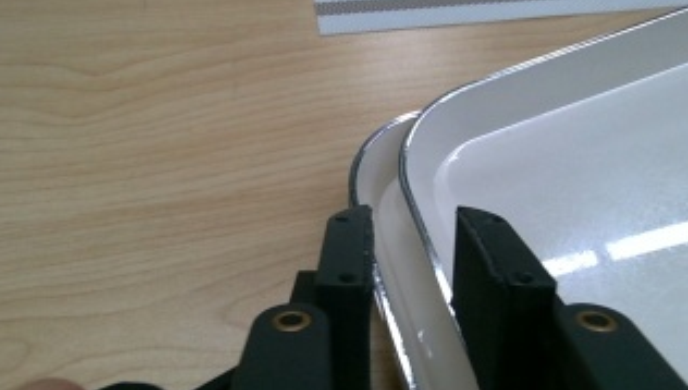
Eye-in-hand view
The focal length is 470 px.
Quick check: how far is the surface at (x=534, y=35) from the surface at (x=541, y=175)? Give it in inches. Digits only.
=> 3.5
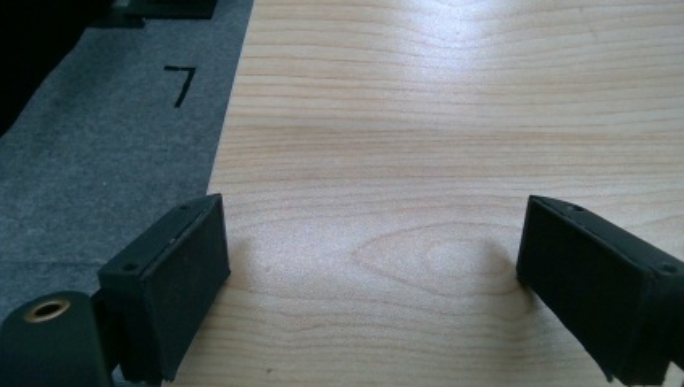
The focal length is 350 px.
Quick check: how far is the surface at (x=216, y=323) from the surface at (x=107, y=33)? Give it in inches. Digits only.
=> 53.6
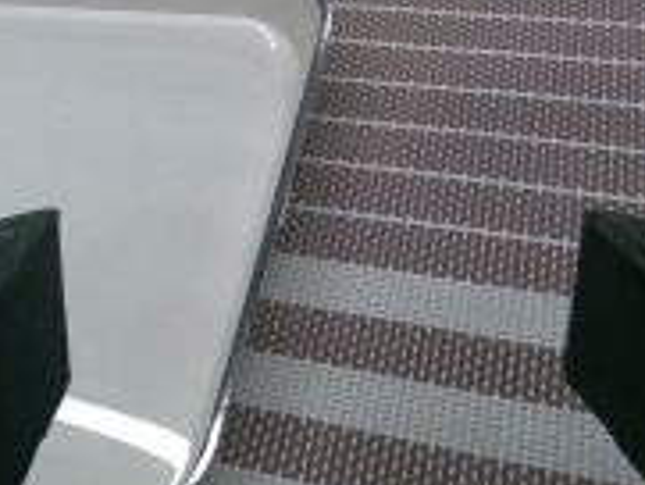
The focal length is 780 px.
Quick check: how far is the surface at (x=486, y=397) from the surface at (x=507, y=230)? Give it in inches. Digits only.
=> 1.4
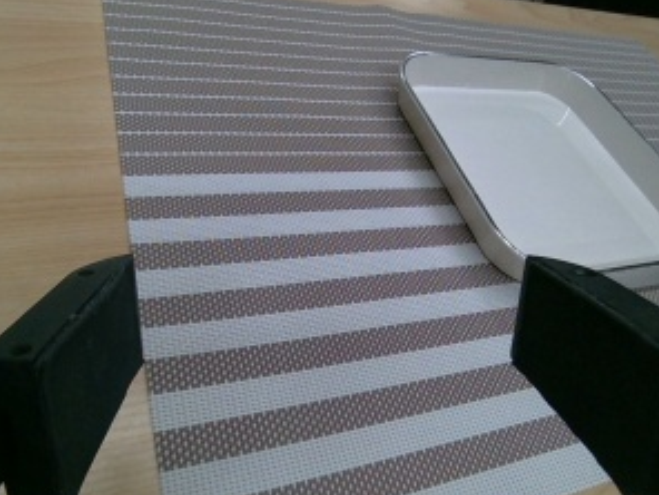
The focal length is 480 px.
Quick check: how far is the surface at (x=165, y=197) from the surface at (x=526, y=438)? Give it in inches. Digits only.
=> 6.4
